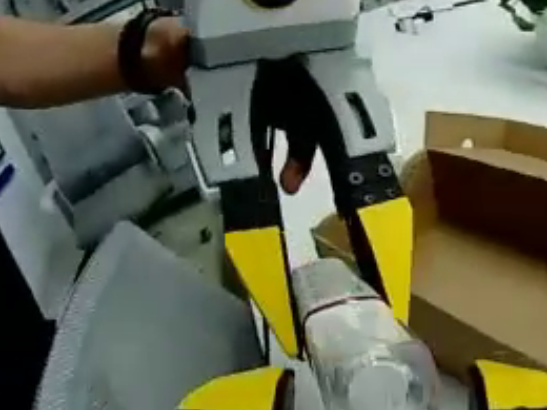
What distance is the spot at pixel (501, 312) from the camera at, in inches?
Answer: approximately 12.8 inches
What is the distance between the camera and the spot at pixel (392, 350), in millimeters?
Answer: approximately 96 millimeters
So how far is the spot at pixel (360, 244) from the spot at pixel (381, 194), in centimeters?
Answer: approximately 2.0 centimeters
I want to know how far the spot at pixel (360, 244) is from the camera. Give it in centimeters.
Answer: approximately 16.1 centimeters
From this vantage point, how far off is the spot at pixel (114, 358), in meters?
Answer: approximately 0.307 meters
